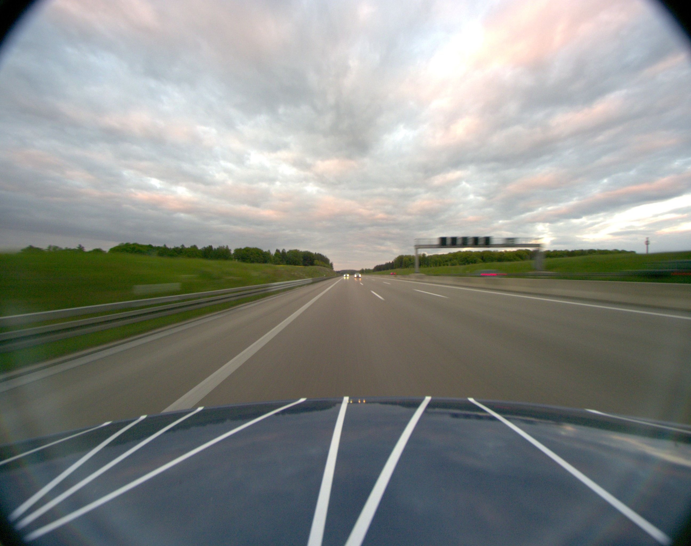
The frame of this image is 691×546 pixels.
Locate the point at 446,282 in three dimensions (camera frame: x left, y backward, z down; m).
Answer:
(-10.42, -25.43, 0.74)

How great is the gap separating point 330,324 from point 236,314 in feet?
16.6

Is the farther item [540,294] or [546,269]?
[546,269]

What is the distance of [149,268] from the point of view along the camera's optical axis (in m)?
14.5

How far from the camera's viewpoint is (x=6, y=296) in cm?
733

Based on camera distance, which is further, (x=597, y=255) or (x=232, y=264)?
(x=597, y=255)

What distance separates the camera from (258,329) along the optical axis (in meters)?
7.42

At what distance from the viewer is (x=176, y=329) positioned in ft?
25.3

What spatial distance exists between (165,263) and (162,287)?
4974 millimetres

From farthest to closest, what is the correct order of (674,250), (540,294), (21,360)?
(674,250), (540,294), (21,360)

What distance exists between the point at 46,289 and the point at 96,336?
235 inches

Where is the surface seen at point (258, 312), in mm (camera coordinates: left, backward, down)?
(3966, -10886, 1655)

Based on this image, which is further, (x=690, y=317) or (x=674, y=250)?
(x=674, y=250)

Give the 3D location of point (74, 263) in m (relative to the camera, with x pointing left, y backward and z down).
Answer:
(11.97, -10.66, -0.55)

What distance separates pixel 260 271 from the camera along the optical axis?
31.6m

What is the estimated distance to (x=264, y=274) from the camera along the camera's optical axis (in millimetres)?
29890

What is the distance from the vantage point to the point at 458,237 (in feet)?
130

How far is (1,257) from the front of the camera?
28.9 feet

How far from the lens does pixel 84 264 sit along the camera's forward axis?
1106cm

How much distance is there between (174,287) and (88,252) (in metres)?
4.05

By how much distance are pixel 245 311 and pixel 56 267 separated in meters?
7.41

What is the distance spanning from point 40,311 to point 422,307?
1320 centimetres

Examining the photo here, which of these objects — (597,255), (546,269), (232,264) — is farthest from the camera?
(546,269)
